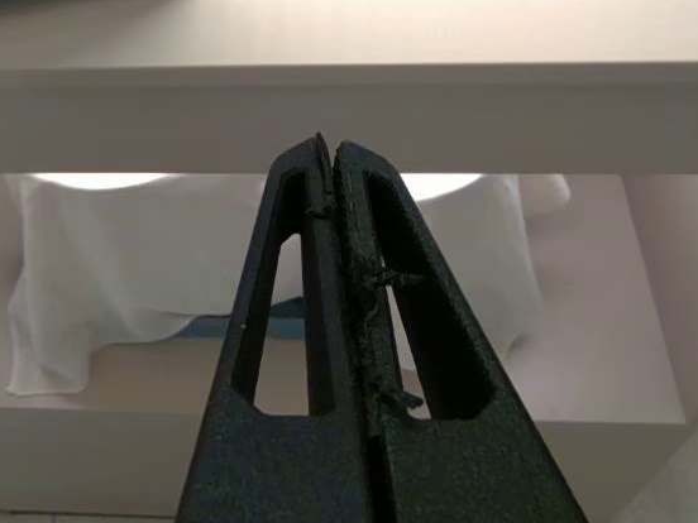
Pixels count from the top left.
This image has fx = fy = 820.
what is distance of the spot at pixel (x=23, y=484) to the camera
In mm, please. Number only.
1040

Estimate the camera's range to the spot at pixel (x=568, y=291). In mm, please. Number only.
934

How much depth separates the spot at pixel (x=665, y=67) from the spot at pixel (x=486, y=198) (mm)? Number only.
299

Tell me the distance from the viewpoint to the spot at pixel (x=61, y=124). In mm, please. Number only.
454

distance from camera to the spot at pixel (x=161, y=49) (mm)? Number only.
426

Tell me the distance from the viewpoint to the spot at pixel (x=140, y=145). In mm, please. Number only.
472

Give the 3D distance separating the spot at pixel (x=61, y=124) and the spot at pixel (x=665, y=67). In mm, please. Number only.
325

